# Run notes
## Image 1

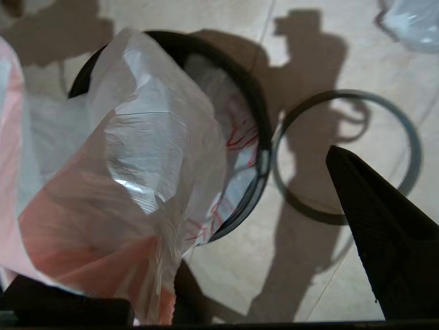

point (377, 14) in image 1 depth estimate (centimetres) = 47.1
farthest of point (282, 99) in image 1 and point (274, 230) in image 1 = point (274, 230) in image 1
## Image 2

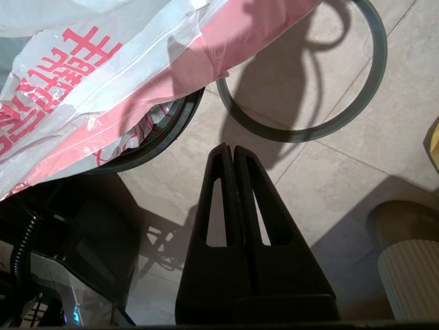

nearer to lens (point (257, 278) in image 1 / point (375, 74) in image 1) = point (375, 74) in image 1
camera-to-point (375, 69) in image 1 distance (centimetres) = 49.5
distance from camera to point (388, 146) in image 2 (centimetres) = 53.6
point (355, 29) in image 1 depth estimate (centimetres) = 48.4
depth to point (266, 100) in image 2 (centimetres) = 52.2
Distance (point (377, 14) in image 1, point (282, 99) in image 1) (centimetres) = 19.2
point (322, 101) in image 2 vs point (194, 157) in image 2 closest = point (322, 101) in image 2
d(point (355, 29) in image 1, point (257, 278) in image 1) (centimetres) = 55.6
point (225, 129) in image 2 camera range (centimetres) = 56.5
